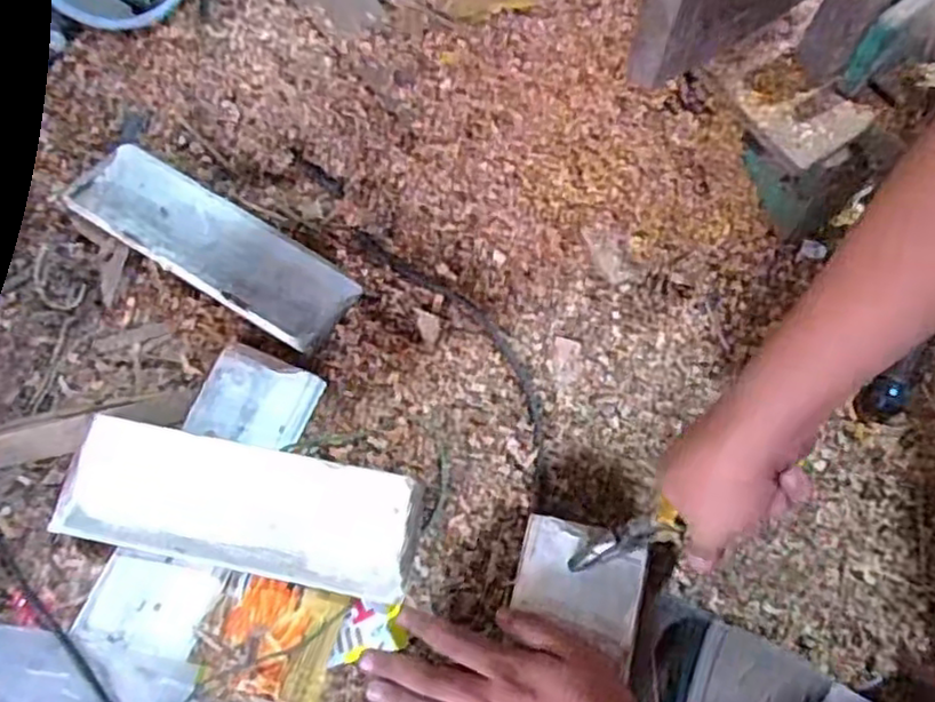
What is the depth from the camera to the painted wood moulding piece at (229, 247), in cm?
64.8
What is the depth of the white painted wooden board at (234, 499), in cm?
56.9
